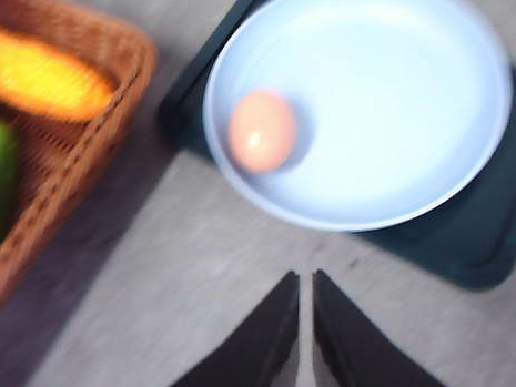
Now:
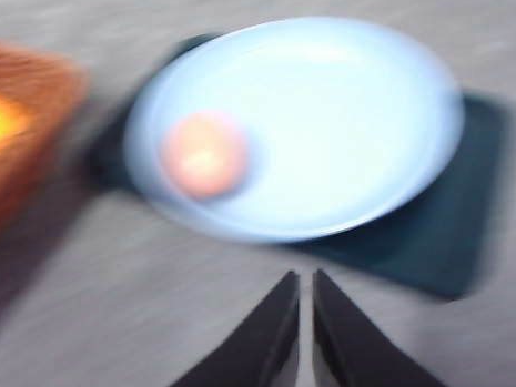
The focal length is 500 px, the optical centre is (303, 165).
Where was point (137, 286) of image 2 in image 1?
[205, 245]
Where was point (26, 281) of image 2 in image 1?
[117, 230]
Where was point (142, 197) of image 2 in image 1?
[209, 158]
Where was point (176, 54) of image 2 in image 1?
[245, 4]
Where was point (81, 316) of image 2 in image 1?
[161, 266]
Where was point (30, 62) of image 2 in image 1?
[111, 32]
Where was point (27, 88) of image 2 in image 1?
[109, 53]
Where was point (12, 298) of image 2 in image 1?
[107, 244]
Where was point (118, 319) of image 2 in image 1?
[190, 273]
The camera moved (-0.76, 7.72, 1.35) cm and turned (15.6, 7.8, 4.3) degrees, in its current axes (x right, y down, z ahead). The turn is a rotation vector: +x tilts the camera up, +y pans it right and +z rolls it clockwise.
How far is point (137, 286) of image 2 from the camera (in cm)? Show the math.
Same point in image 1: (205, 245)
Lens distortion: small
Corrected for the turn = (205, 245) rotated by (-15.6, -7.8, -4.3) degrees = (132, 412)
Disparity in y = 412 − 286 = 126 px
Pixels from centre = 412 − 165 = 247 px
Depth = (focal length × move down − pixels from centre × move ahead) ÷ disparity = (500 × 7.72 − 247 × 1.35) ÷ 126 = (3860 − 333.45) ÷ 126 = 3526.55 ÷ 126 = 28.0 cm
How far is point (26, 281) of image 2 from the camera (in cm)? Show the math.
Same point in image 1: (117, 230)
Lens distortion: small
Corrected for the turn = (117, 230) rotated by (-15.6, -7.8, -4.3) degrees = (26, 406)
Disparity in y = 406 − 281 = 125 px
Pixels from centre = 406 − 165 = 241 px
Depth = (focal length × move down − pixels from centre × move ahead) ÷ disparity = (500 × 7.72 − 241 × 1.35) ÷ 125 = (3860 − 325.35) ÷ 125 = 3534.65 ÷ 125 = 28.3 cm
